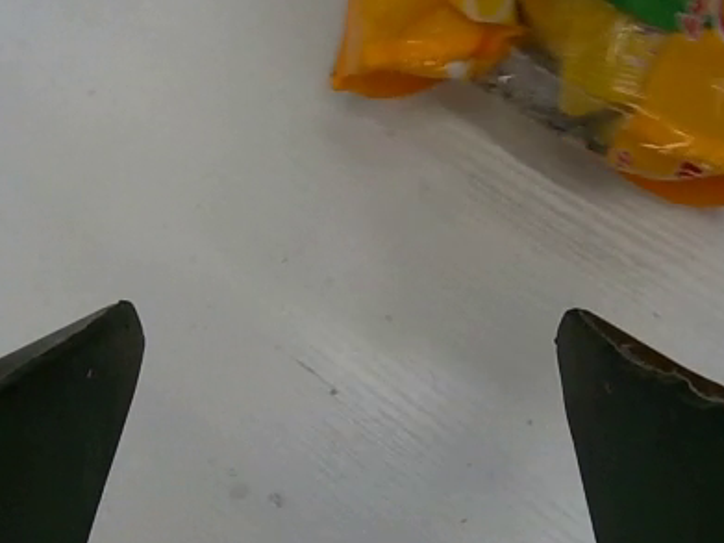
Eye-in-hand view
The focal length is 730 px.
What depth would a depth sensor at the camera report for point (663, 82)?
It's about 181mm away.
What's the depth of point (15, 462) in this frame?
Approximately 101mm.
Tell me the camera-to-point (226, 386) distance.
About 284mm.
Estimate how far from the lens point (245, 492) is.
284mm, roughly.
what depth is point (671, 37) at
About 179mm from the camera.
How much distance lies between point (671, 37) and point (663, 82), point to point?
That's roughly 11mm.
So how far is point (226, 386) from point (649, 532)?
I get 205mm.
